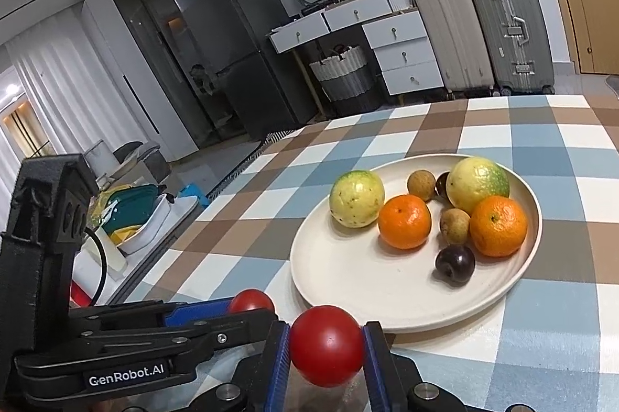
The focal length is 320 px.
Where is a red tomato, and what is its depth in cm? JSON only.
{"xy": [325, 338], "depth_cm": 11.0}
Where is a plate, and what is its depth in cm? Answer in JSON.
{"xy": [343, 267], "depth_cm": 26.3}
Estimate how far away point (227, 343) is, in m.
0.159
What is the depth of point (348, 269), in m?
0.259
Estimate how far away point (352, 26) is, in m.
1.689
